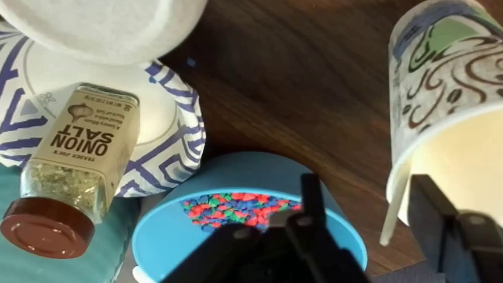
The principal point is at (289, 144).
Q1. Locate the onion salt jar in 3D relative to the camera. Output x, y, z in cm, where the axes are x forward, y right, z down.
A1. (25.0, -12.3, 1.2)

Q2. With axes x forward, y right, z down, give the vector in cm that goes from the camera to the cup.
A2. (16.8, 7.2, -2.9)

